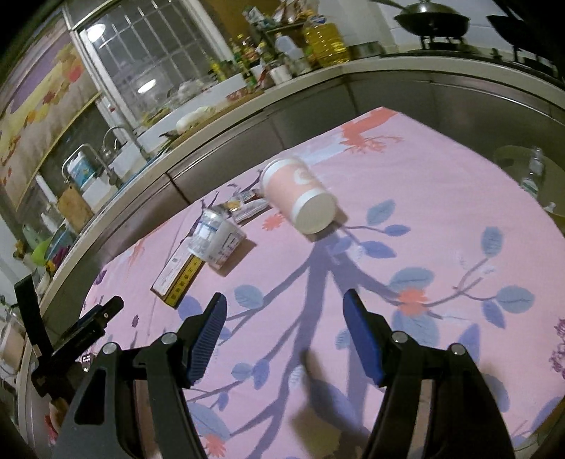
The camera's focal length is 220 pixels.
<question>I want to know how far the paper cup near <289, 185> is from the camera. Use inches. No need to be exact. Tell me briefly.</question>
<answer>The depth of the paper cup near <289, 185> is 9 in.</answer>
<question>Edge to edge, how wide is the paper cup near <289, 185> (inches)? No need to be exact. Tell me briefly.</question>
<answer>The true width of the paper cup near <289, 185> is 2 in.</answer>
